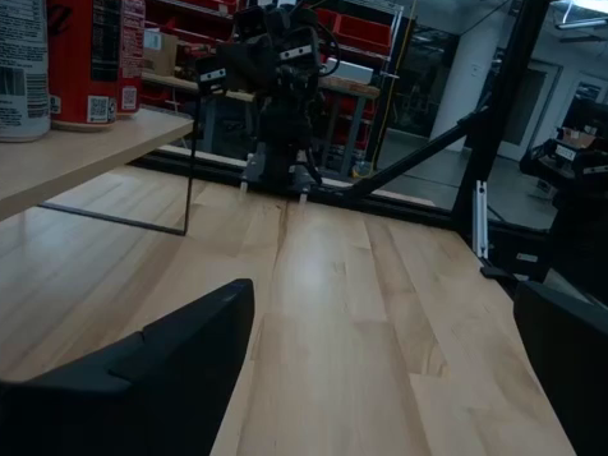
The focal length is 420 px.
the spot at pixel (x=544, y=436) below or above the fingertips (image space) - Below
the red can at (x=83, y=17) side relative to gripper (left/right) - Left
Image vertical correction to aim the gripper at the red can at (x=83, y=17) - Up
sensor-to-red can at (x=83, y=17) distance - 29cm
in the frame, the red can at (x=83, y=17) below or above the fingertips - Above
